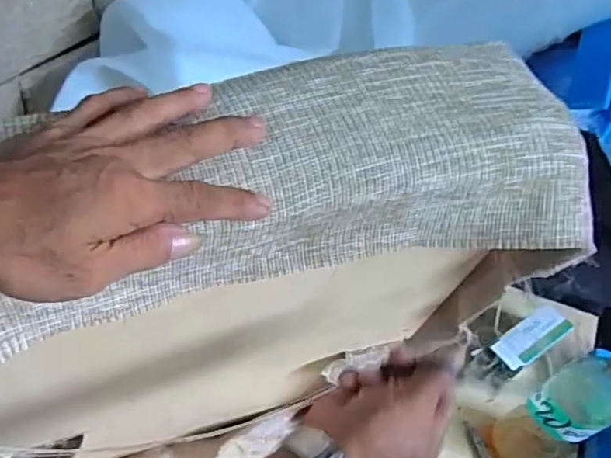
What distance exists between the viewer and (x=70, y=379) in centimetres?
44.4

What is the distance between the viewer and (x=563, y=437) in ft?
2.27

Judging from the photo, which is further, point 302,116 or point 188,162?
point 302,116

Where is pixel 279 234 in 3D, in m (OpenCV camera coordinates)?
(-0.017, 0.004, 0.362)

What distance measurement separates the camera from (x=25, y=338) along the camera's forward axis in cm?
31.5

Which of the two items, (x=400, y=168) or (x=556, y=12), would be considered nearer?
(x=400, y=168)

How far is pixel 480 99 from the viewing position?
405 mm

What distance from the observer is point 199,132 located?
1.042 ft

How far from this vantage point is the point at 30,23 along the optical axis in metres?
0.94

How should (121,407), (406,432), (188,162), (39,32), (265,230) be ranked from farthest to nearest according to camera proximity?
1. (39,32)
2. (121,407)
3. (406,432)
4. (265,230)
5. (188,162)

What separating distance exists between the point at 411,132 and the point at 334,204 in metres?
0.07

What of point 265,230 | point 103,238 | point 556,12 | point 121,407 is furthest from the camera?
point 556,12

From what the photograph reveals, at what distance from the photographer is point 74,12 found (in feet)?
3.31

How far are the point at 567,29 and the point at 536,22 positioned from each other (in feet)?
0.18

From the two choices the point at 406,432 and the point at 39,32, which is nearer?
the point at 406,432

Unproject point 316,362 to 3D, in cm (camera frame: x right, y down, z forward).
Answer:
(1.1, 15.4, 64.5)

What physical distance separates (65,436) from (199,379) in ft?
0.50

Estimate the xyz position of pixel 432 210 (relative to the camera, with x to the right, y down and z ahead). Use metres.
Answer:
(0.081, -0.011, 0.388)

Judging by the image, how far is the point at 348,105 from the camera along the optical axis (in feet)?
1.24

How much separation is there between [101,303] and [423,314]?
0.39 m

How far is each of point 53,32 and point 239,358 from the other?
0.75 meters

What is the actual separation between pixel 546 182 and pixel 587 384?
38.1 centimetres

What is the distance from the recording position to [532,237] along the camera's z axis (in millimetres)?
402
